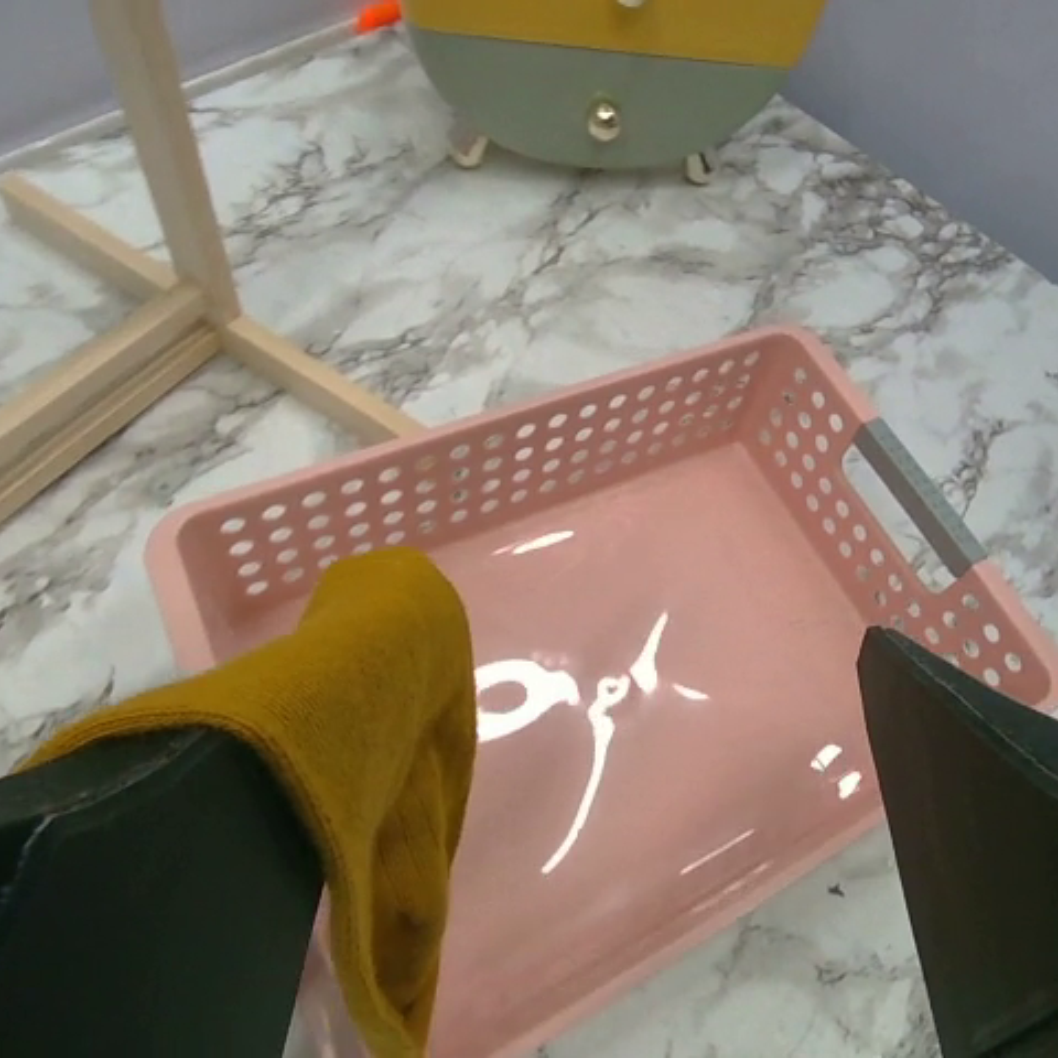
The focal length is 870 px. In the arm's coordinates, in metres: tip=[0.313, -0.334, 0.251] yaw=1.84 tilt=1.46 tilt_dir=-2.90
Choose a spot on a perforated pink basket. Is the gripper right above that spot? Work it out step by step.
Perforated pink basket: pixel (664, 549)
Spot straight below the gripper: (523, 904)
Gap right in the image ≈ 0.055 m
Gap up in the image ≈ 0.166 m
Image right, in the arm's axes = (cos(yaw), sin(yaw)) = (cos(1.84), sin(1.84)) = (-0.266, 0.964)
Image up, in the arm's axes = (-sin(yaw), cos(yaw)) = (-0.964, -0.266)
Move = gap right × image right + gap up × image up = 0.055 × (-0.266, 0.964) + 0.166 × (-0.964, -0.266) = (-0.175, 0.009) m
New position = tip + move = (0.313, -0.334) + (-0.175, 0.009) = (0.138, -0.325) m
Distance to move = √((-0.175)² + 0.009²) = 0.175 m
Lined up (within 0.02 m)? 0.175 ≥ 0.02, so no
